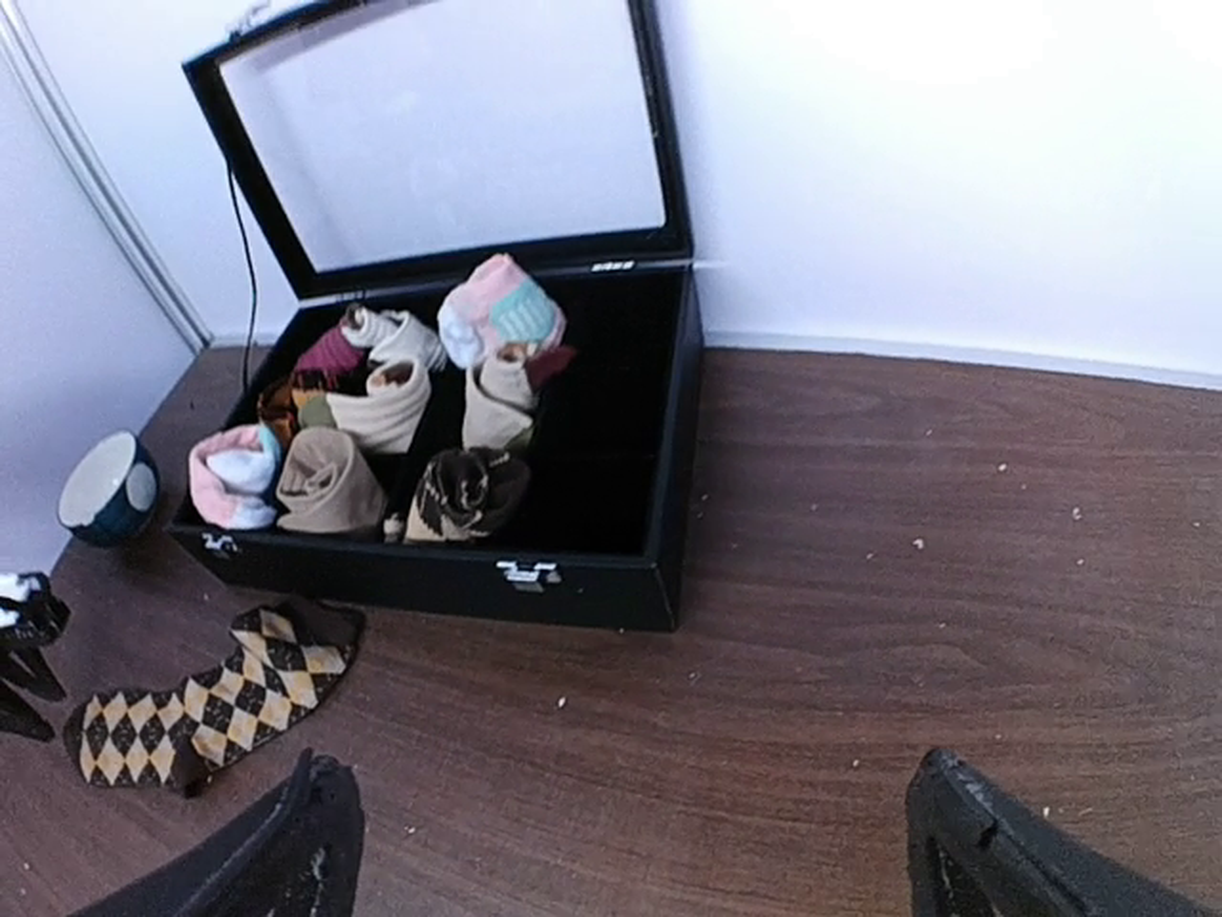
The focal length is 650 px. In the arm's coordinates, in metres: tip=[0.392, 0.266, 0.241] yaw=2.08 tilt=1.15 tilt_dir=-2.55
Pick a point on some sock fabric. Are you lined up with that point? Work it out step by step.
Sock fabric: pixel (468, 495)
Spot straight below the gripper: (722, 883)
Error right in the image ≈ -0.115 m
Error up in the image ≈ 0.192 m
Image right, in the arm's axes = (cos(yaw), sin(yaw)) = (cos(2.08), sin(2.08)) = (-0.487, 0.873)
Image up, in the arm's axes = (-sin(yaw), cos(yaw)) = (-0.873, -0.487)
Move = error right · image right + error up · image up = -0.115 · (-0.487, 0.873) + 0.192 · (-0.873, -0.487) = (-0.112, -0.194) m
Target = tip + move = (0.392, 0.266) + (-0.112, -0.194) = (0.280, 0.072) m
Distance to move = √((-0.112)² + (-0.194)²) = 0.224 m
Lined up (within 0.02 m)? 0.224 ≥ 0.02, so no
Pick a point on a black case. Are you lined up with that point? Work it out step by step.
Black case: pixel (621, 530)
Spot straight below the gripper: (722, 883)
Error right in the image ≈ -0.039 m
Error up in the image ≈ 0.185 m
Image right, in the arm's axes = (cos(yaw), sin(yaw)) = (cos(2.08), sin(2.08)) = (-0.487, 0.873)
Image up, in the arm's axes = (-sin(yaw), cos(yaw)) = (-0.873, -0.487)
Move = error right · image right + error up · image up = -0.039 · (-0.487, 0.873) + 0.185 · (-0.873, -0.487) = (-0.143, -0.124) m
Target = tip + move = (0.392, 0.266) + (-0.143, -0.124) = (0.249, 0.142) m
Distance to move = √((-0.143)² + (-0.124)²) = 0.189 m
Lined up (within 0.02 m)? 0.189 ≥ 0.02, so no
